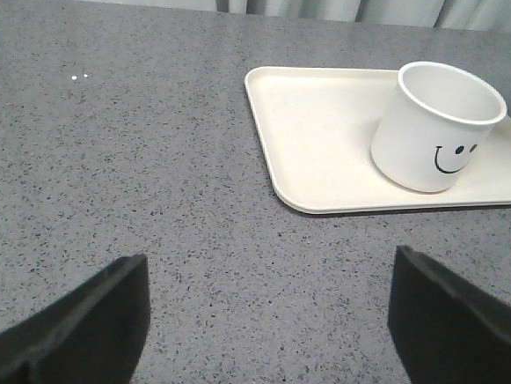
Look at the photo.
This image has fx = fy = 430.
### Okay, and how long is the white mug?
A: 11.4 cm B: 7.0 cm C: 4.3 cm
A

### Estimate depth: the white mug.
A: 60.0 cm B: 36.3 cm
B

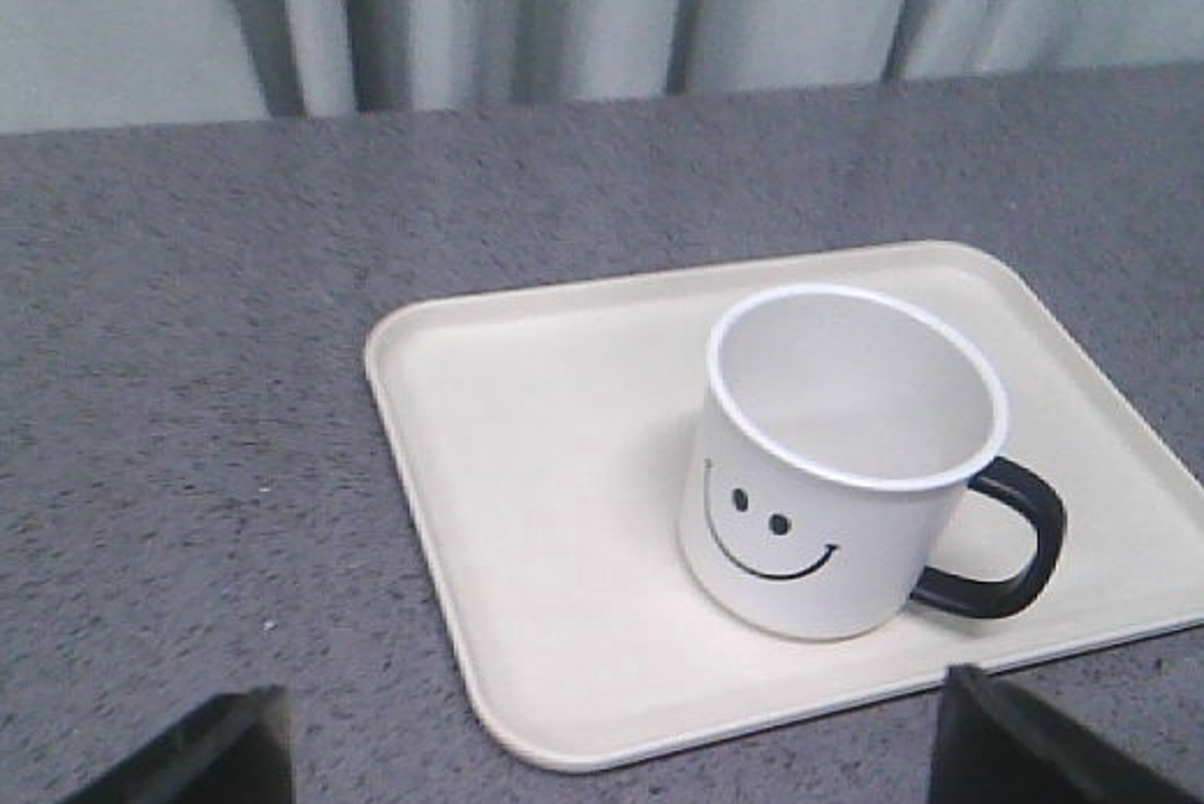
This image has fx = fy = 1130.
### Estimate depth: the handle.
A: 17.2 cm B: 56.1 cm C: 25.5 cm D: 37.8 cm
D

